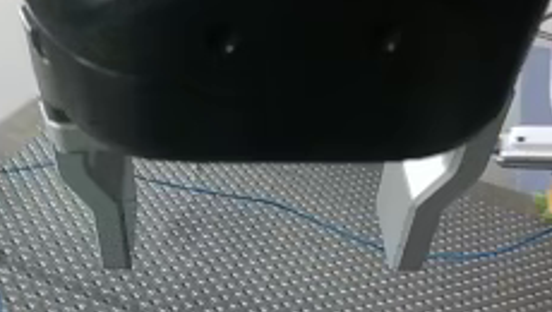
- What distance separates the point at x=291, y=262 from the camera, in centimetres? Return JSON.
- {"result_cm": 79.5}
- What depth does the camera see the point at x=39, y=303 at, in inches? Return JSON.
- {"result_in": 25.6}
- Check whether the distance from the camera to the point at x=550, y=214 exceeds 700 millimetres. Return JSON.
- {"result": true}
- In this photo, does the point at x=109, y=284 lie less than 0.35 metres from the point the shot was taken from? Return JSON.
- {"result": false}
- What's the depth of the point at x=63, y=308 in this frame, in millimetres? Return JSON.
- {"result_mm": 651}
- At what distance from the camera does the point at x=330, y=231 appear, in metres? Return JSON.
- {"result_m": 0.867}
